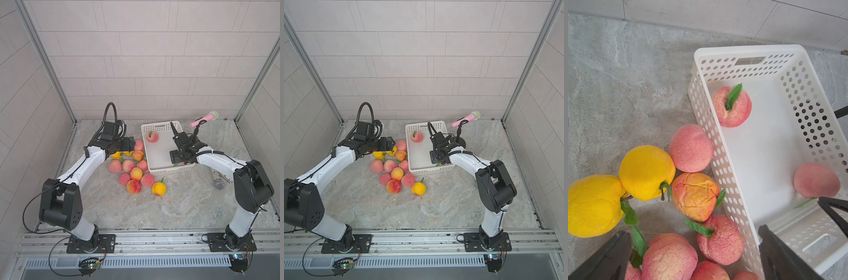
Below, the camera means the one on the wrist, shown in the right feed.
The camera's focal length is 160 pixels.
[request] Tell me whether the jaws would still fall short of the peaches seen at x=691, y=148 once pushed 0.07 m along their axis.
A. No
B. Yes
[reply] B.
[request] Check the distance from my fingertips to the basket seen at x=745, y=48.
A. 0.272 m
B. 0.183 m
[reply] A.
